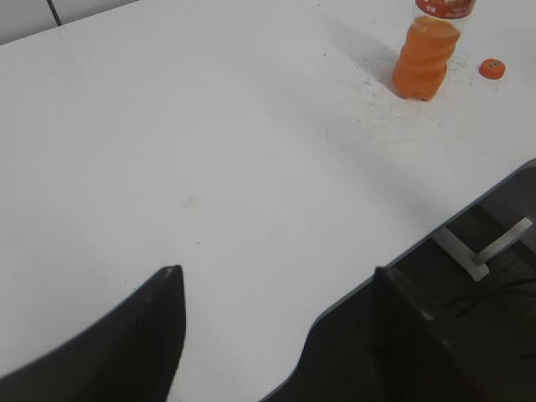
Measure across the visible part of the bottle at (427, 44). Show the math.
Physical size ≈ 5.7 cm
Edges: (406, 39), (452, 52)
Apparent size = √((452 − 406)² + (52 − 39)²) = 48 px
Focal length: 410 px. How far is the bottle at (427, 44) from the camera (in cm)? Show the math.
Depth = focal length × physical size ÷ apparent size = 410 × 5.7 ÷ 48 = 48.7 cm
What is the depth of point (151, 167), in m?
0.48
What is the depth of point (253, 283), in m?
0.39
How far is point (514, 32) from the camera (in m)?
0.66
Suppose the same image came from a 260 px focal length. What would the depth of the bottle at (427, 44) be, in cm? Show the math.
Depth = focal length × physical size ÷ apparent size = 260 × 5.7 ÷ 48 = 30.9 cm
